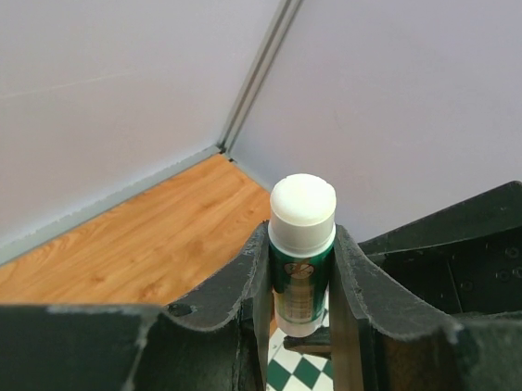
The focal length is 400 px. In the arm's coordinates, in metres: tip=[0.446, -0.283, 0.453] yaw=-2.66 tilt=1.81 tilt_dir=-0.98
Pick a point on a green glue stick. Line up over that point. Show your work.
Green glue stick: pixel (300, 228)
Going straight down, the gripper lands: below the picture
Gap right in the picture ≈ -0.014 m
Gap up in the picture ≈ -0.035 m (as if seen from straight overhead; perspective puts the point's pixel above the landing spot)
Picture right, in the arm's axes = (cos(yaw), sin(yaw)) = (cos(-2.66), sin(-2.66)) = (-0.886, -0.463)
Picture up, in the arm's axes = (-sin(yaw), cos(yaw)) = (0.463, -0.886)
Move = gap right * picture right + gap up * picture up = -0.014 * (-0.886, -0.463) + (-0.035) * (0.463, -0.886) = (-0.004, 0.037) m
New position = tip + move = (0.446, -0.283) + (-0.004, 0.037) = (0.442, -0.246) m
Distance to move = sqrt((-0.004)^2 + 0.037^2) = 0.037 m
Lined up before the move (within 0.02 m)? 0.037 >= 0.02, so no
